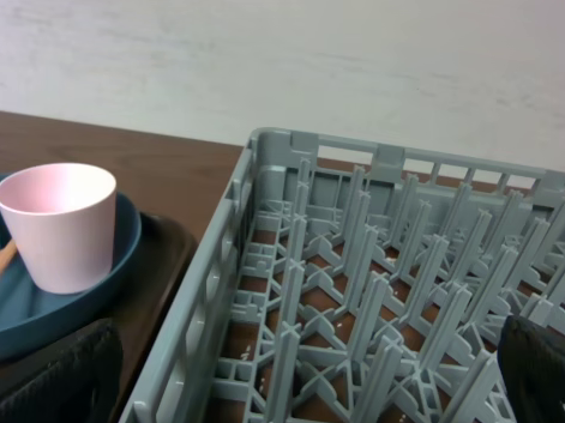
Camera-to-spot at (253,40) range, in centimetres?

Roughly 53 centimetres from the viewpoint.

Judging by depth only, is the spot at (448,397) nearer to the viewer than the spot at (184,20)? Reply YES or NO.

YES

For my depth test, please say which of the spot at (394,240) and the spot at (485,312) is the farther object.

The spot at (394,240), I'd say.

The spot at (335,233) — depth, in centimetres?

Somewhere near 41 centimetres.

